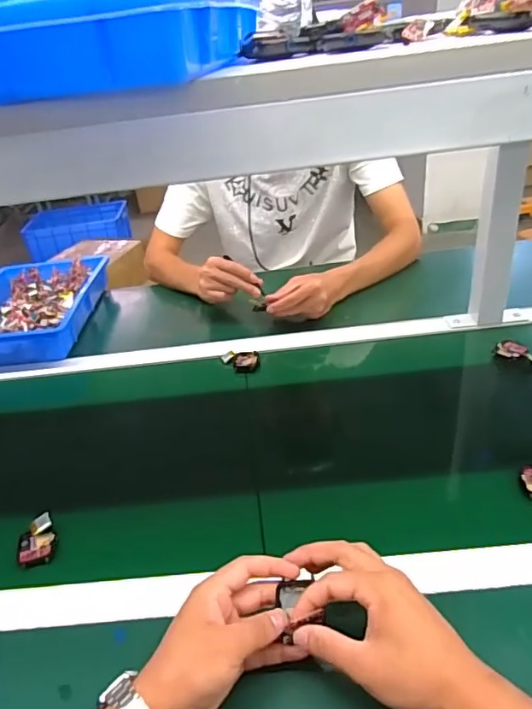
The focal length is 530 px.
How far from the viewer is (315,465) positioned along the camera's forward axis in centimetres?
123.7

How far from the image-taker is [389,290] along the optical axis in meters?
1.015

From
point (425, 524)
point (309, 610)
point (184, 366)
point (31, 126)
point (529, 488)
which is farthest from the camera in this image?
point (425, 524)

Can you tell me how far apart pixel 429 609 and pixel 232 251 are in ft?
2.920

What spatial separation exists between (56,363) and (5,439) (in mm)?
585

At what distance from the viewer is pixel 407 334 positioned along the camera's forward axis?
0.863 m

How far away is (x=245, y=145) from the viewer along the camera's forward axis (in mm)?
312

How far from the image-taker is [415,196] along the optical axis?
9.113ft

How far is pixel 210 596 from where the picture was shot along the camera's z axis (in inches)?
15.71

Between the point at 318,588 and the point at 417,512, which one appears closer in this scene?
the point at 318,588

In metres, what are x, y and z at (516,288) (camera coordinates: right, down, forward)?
(1.159, -0.311, 2.555)

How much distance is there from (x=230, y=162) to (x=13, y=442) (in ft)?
4.019

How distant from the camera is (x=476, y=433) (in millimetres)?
931

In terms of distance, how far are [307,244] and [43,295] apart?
0.554 metres

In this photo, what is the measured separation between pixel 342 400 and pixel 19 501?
872 millimetres

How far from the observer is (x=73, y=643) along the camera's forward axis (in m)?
0.442

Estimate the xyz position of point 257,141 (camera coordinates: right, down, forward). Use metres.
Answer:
(-0.006, -0.126, 0.311)

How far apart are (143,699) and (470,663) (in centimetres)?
21.3

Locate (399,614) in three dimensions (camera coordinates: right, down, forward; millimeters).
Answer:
(89, 175, 368)

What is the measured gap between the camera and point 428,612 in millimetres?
373

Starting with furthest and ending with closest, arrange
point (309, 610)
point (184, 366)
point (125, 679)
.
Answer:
point (184, 366), point (309, 610), point (125, 679)

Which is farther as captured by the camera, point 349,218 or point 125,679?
point 349,218

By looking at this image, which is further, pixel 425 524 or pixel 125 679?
pixel 425 524
